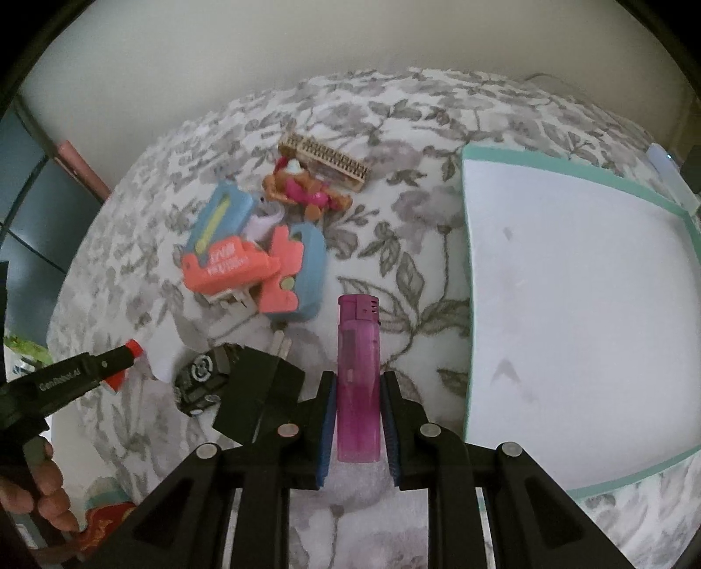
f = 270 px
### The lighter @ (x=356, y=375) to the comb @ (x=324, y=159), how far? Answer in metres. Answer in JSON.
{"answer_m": 0.170}

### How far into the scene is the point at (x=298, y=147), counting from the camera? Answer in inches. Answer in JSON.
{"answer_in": 7.4}

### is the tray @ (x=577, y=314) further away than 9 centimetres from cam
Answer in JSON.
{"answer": true}

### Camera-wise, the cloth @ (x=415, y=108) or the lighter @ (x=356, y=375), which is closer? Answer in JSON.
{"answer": "lighter"}

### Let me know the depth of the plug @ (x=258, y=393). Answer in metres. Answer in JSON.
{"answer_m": 0.124}

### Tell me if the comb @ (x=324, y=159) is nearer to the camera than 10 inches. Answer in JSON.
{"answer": true}

